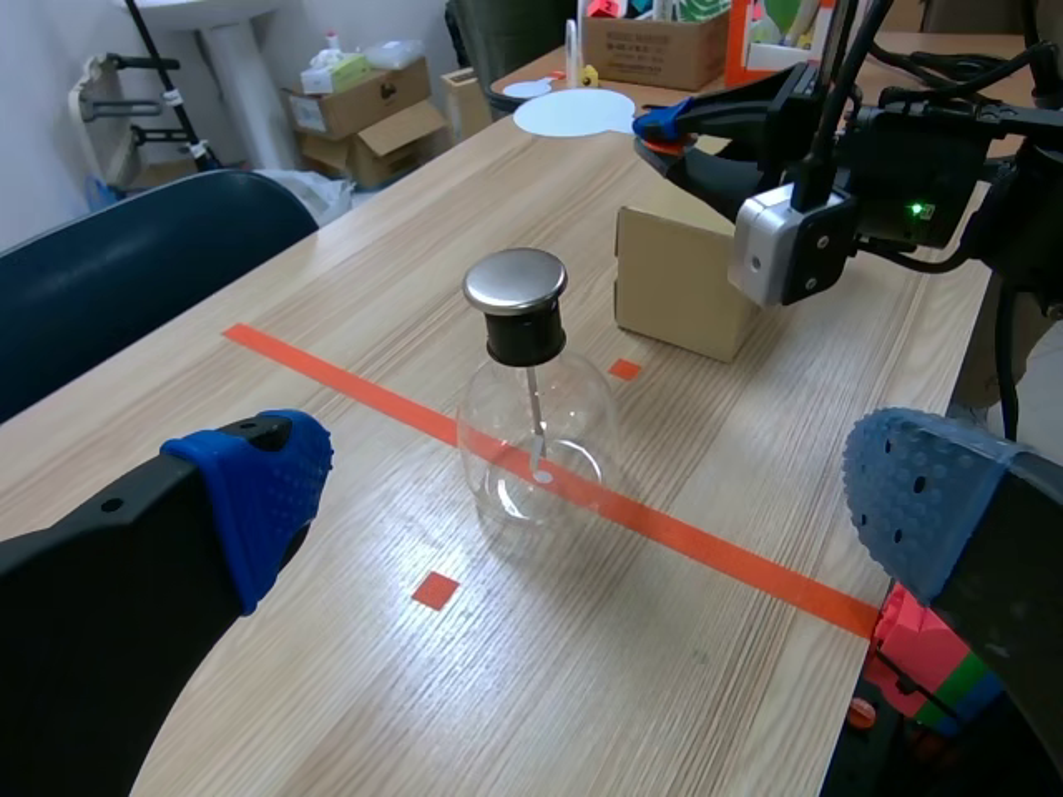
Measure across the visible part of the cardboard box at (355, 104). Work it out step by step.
Physical span ≈ 48.4 cm
Edge pixels: (293, 120), (429, 87)
Span in pixels = √((429 - 293)² + (120 - 87)²) = 140 px
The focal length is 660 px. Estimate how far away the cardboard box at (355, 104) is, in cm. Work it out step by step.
Depth = focal length × physical span / span in pixels = 660 × 48.4 / 140 = 228.2 cm
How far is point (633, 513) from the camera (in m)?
0.392
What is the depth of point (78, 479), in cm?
45.2
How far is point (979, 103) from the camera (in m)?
0.273
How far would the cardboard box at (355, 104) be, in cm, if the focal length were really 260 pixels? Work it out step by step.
Depth = focal length × physical span / span in pixels = 260 × 48.4 / 140 = 89.9 cm
